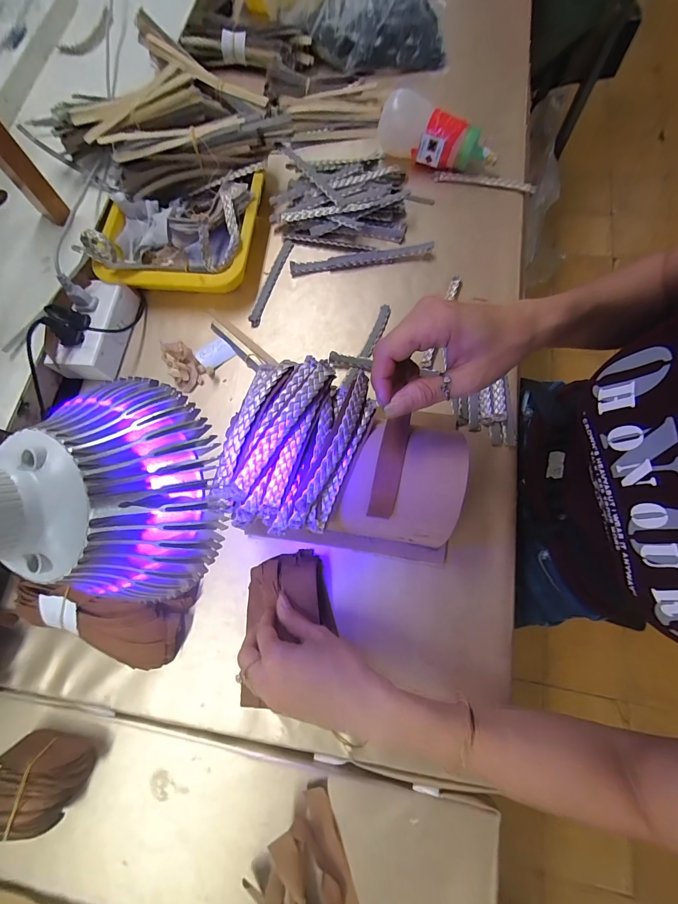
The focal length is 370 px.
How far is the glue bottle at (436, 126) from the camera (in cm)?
50.0
